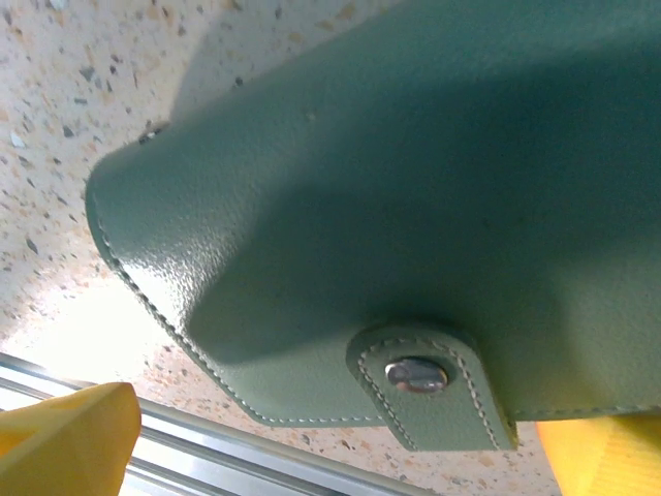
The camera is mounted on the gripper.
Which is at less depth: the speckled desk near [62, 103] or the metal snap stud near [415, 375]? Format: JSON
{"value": "metal snap stud"}
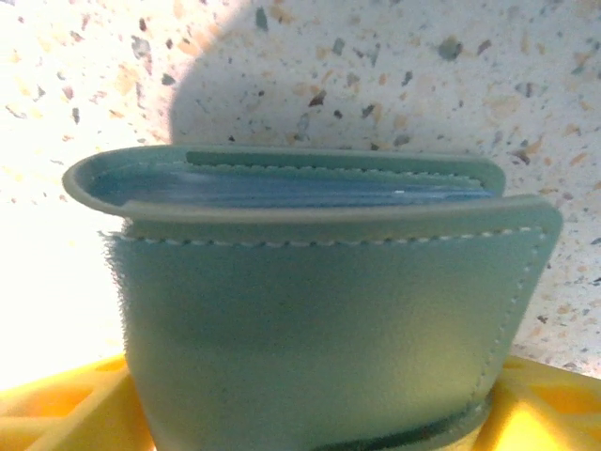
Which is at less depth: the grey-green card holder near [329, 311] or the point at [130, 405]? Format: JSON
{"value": "grey-green card holder near [329, 311]"}
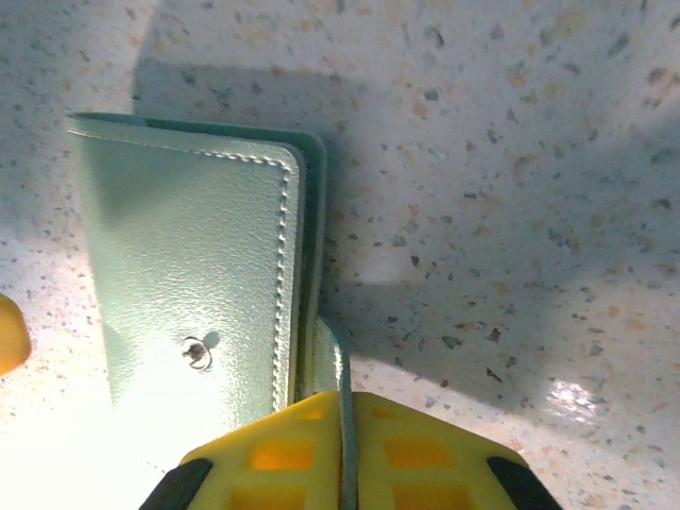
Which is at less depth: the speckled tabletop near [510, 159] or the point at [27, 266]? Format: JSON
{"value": "speckled tabletop near [510, 159]"}
